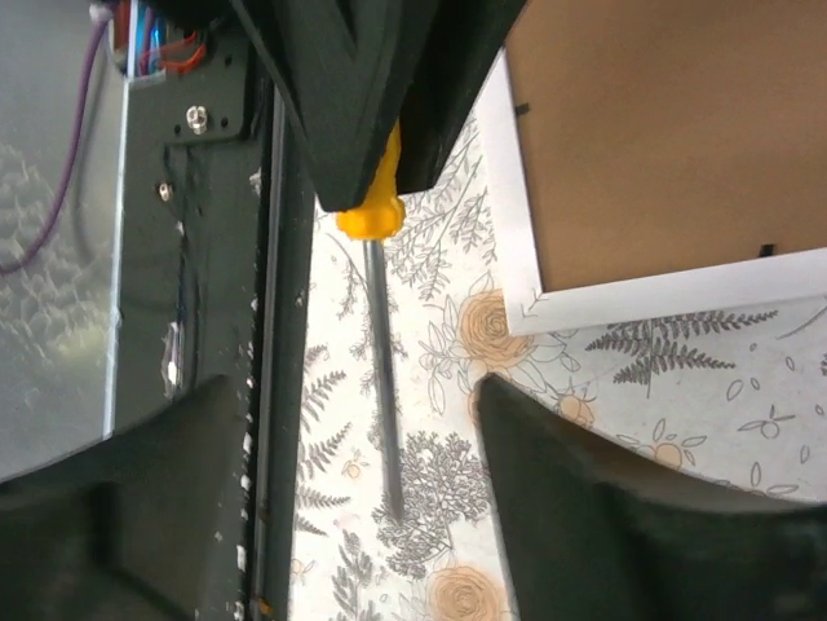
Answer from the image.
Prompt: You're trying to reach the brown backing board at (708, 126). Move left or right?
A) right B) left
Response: A) right

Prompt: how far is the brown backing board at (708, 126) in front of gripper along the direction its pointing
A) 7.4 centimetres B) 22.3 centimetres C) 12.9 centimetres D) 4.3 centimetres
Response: C) 12.9 centimetres

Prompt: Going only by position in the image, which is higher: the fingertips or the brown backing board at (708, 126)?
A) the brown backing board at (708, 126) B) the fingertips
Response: A) the brown backing board at (708, 126)

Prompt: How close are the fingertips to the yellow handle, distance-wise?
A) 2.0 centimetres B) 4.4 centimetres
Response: B) 4.4 centimetres

